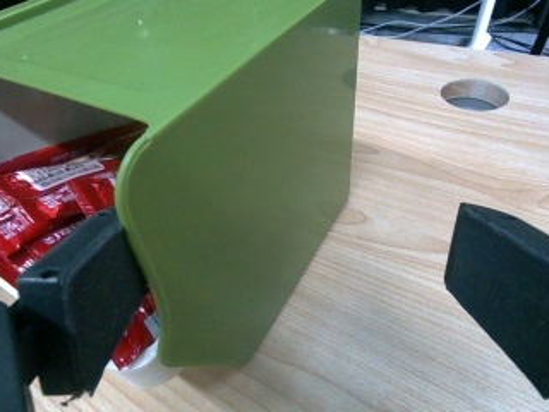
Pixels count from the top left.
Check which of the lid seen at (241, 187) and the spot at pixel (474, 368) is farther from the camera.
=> the spot at pixel (474, 368)
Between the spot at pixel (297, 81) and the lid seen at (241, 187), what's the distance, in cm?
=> around 4.3 cm
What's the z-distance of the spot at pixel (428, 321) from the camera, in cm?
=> around 17.7 cm
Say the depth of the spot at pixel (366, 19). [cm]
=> around 192.3 cm
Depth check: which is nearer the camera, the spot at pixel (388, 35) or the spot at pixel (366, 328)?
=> the spot at pixel (366, 328)
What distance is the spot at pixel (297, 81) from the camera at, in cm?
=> around 12.7 cm
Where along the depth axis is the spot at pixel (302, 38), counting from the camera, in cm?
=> around 12.1 cm
